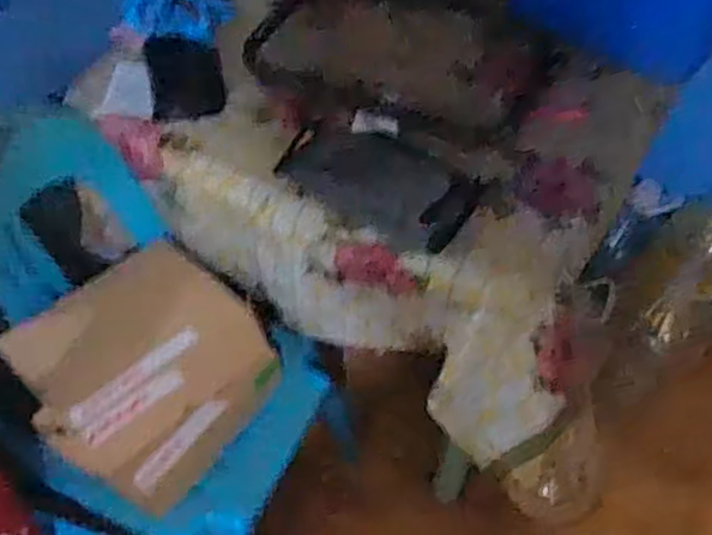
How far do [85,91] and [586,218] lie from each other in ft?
2.43

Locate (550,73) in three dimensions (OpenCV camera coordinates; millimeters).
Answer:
(319, -314, 1258)

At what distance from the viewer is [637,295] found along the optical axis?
4.935 ft

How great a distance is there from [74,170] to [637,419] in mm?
1087

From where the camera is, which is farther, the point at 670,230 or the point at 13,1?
the point at 670,230

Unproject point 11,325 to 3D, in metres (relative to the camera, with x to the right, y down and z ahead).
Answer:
(-0.480, 0.083, 1.076)

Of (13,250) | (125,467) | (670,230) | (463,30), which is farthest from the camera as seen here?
(670,230)

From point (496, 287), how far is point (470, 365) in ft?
0.48

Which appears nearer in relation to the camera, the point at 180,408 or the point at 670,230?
the point at 180,408

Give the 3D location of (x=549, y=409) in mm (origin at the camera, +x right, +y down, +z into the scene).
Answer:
(252, 185, 969)

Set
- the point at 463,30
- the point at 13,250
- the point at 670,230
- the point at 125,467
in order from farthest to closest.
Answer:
the point at 670,230 > the point at 463,30 > the point at 13,250 > the point at 125,467

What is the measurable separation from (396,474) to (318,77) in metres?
0.78

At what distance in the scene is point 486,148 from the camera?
104.3 centimetres

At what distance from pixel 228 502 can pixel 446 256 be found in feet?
1.54

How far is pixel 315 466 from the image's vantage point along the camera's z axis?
4.940ft

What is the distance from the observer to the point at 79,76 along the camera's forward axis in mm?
1148

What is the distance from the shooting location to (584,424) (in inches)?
40.69

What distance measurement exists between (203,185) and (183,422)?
32.4cm

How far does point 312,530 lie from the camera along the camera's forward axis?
146.3 centimetres

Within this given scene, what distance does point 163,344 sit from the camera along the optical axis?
101.1cm

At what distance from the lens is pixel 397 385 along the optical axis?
1.52m

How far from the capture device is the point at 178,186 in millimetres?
1077
